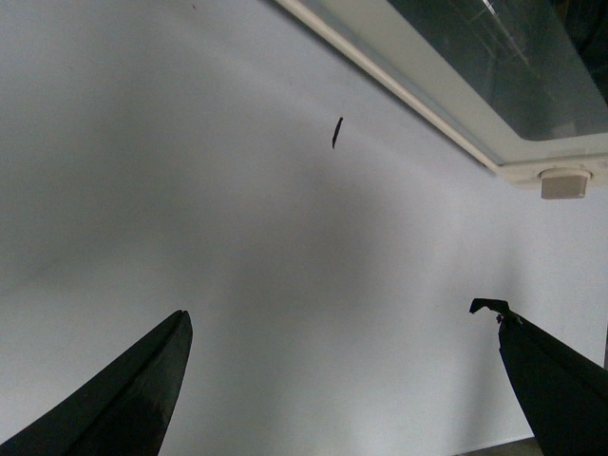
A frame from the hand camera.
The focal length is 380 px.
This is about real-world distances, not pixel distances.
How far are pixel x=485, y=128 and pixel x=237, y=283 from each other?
about 20.1 cm
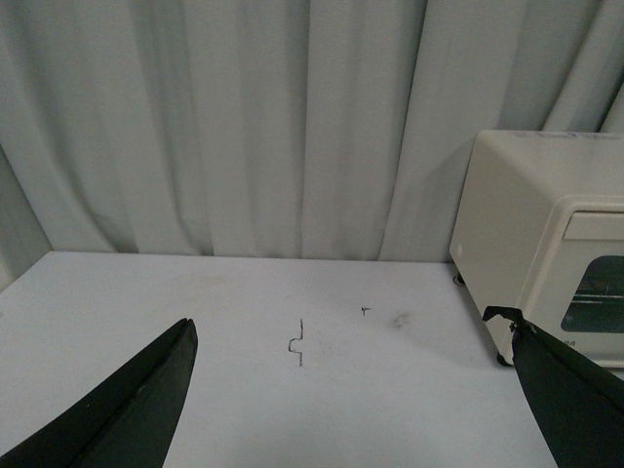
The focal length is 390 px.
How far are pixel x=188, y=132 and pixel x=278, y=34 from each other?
about 16.5 cm
